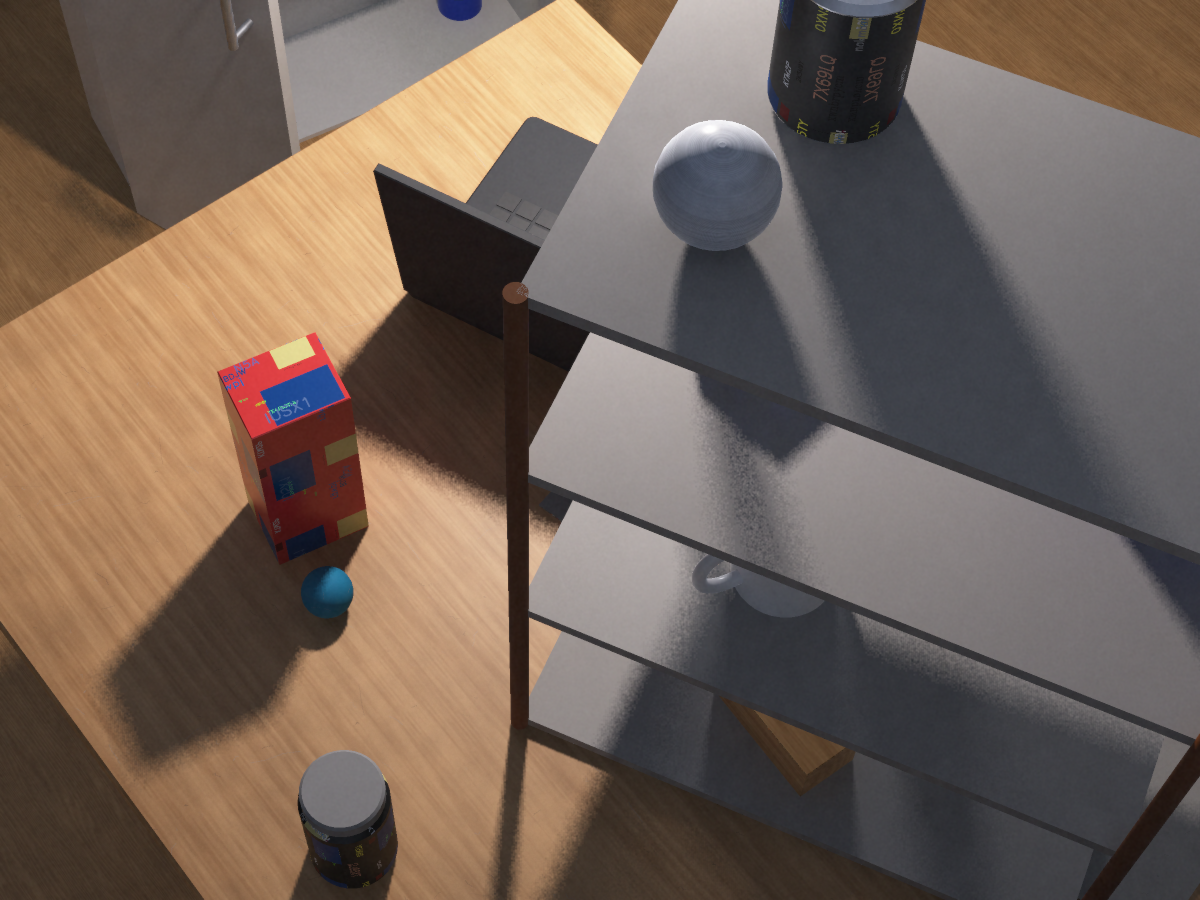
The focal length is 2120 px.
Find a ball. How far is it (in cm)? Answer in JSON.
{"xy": [327, 592], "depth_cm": 159.3}
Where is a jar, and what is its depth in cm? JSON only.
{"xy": [348, 819], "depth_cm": 141.9}
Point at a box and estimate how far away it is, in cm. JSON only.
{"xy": [296, 446], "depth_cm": 151.4}
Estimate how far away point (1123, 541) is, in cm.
124.1
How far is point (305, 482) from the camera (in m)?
1.56
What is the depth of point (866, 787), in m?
1.55
